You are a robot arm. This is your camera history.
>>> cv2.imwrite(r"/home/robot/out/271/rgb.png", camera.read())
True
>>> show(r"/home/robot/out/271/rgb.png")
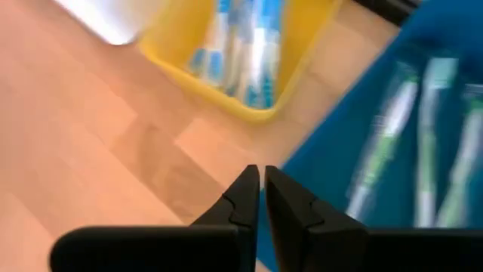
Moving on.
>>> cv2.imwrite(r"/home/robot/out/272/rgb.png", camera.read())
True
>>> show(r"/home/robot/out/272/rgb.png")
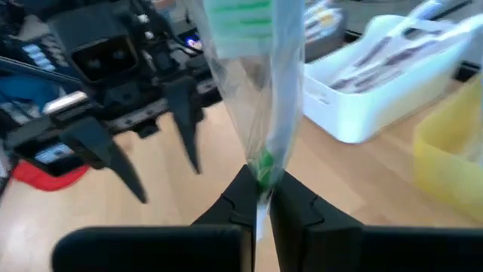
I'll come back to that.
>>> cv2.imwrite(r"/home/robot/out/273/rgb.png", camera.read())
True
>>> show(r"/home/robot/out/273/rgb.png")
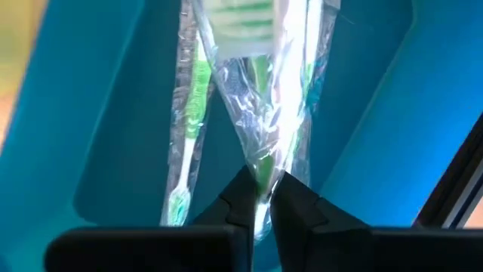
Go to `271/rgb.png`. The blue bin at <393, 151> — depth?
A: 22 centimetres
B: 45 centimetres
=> A: 22 centimetres
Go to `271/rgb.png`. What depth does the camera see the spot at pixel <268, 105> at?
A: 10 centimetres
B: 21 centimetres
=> B: 21 centimetres
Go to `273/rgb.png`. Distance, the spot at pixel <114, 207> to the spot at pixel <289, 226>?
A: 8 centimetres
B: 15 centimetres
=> B: 15 centimetres
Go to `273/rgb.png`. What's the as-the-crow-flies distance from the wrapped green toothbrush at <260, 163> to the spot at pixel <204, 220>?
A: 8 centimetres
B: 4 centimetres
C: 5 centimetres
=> B: 4 centimetres
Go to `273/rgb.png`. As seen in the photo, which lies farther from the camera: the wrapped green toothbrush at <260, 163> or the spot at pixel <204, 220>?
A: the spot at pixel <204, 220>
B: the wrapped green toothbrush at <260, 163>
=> B: the wrapped green toothbrush at <260, 163>
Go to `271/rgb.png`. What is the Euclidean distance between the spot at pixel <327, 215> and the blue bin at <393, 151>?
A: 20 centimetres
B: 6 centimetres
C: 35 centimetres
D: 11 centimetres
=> A: 20 centimetres
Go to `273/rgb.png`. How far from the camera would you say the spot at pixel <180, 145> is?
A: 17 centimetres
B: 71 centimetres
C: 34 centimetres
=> A: 17 centimetres
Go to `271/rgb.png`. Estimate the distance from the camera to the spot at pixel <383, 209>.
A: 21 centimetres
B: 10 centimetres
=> A: 21 centimetres
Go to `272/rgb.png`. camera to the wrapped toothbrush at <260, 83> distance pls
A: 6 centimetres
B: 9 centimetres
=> B: 9 centimetres
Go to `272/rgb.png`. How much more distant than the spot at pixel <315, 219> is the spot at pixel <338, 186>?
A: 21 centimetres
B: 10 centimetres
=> A: 21 centimetres
